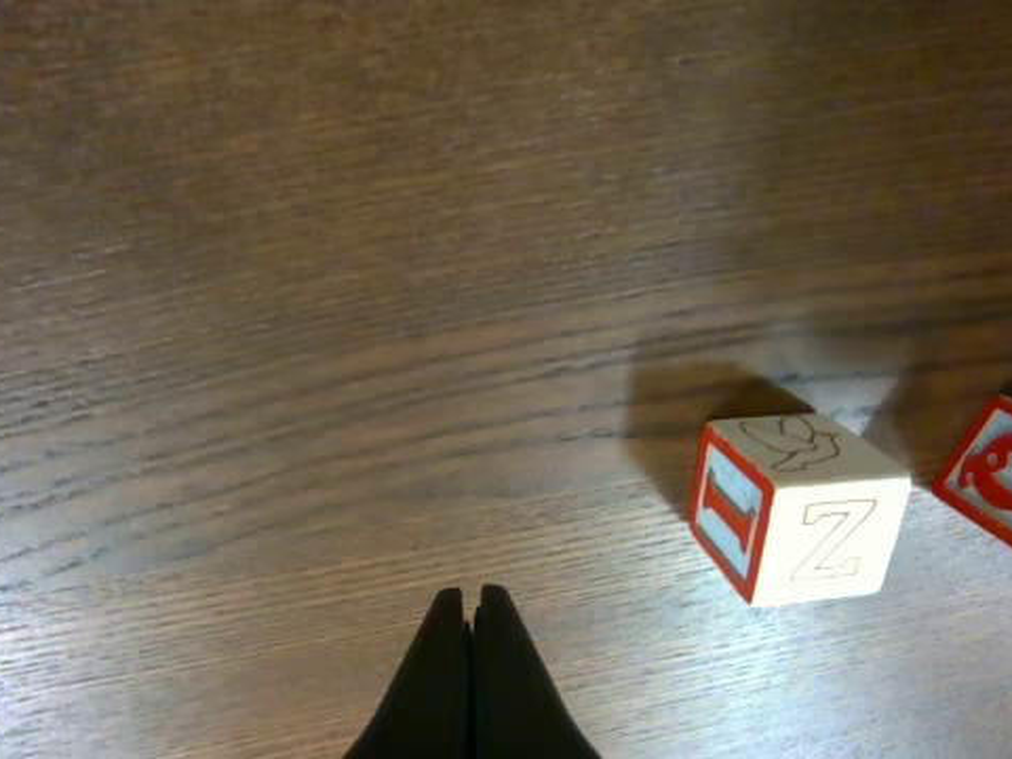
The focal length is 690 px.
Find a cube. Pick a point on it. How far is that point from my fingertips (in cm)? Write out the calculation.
Where the fingertips would meet: pixel (471, 623), depth ≈ 9.5 cm
Cube: pixel (802, 492), depth ≈ 13.1 cm
Ahead = object depth - fingertip depth = 13.1 - 9.5 = 3.6 cm
Right of the fingertips ≈ 6.3 cm
Down from the fingertips ≈ -1.2 cm
Distance = sqrt(ahead^2 + right^2 + down^2) = sqrt(3.6^2 + 6.3^2 + (-1.2)^2) = 7.4 cm
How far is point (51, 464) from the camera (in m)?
0.14
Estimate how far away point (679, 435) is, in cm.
15.8
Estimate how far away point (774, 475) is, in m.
0.13
